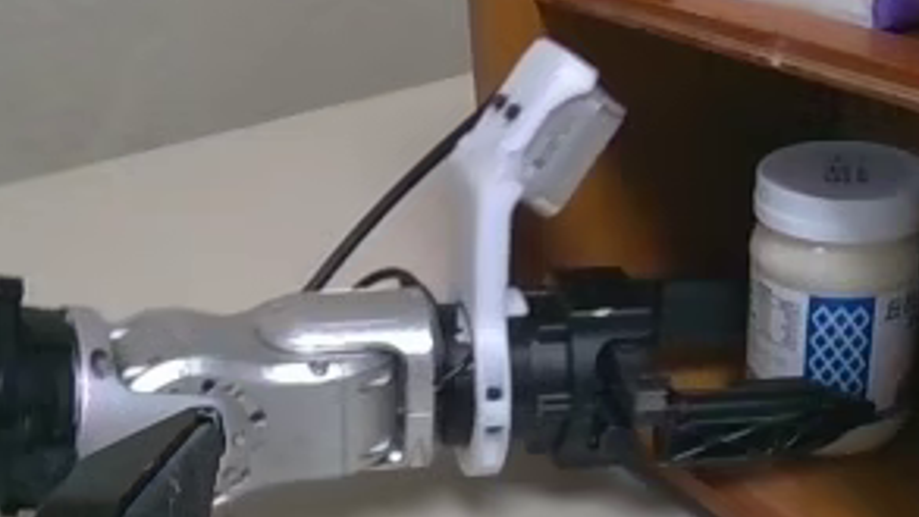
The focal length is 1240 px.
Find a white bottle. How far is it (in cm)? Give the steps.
Pixel: (842, 208)
Opposite edges: (750, 289), (916, 303)
Apparent span = √((916 - 750)² + (303 - 289)²) = 167 px
Real span ≈ 4.9 cm
Distance = focal length · real span / apparent span = 1240 · 4.9 / 167 = 36.4 cm
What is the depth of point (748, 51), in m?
0.342
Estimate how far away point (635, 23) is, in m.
0.383
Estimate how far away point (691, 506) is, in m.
0.424
